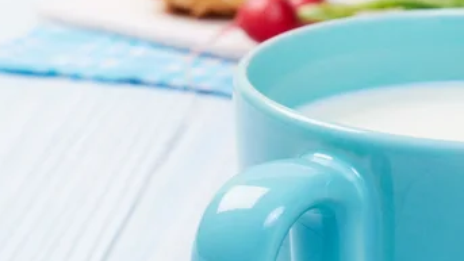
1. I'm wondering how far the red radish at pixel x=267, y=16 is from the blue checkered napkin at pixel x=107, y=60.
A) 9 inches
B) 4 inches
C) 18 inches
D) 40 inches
B
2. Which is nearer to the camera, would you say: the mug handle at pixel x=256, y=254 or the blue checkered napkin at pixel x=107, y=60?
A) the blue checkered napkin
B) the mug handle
B
